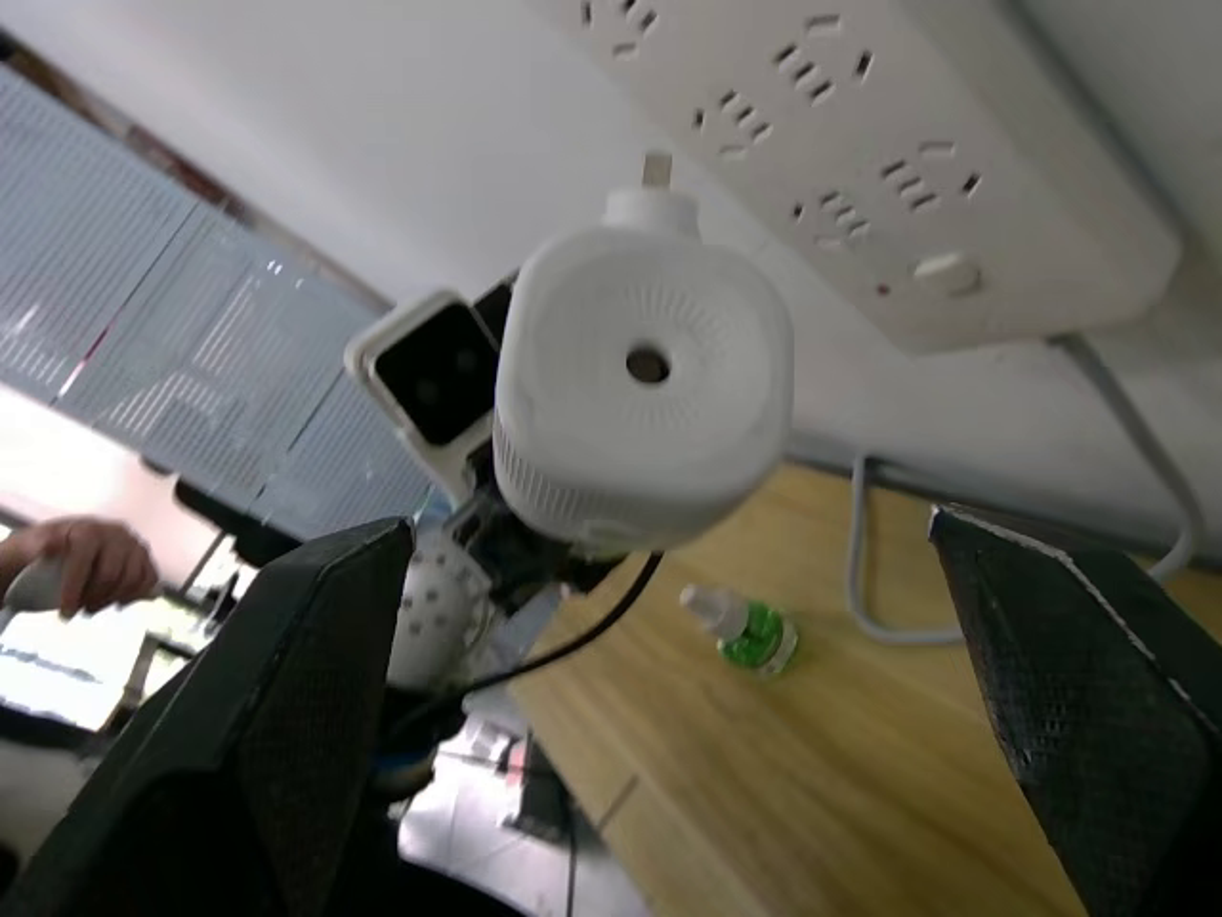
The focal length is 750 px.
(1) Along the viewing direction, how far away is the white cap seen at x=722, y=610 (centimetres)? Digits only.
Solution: 45.1
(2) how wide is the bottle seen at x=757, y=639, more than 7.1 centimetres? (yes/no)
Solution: No
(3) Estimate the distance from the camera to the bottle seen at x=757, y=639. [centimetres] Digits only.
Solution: 46.1
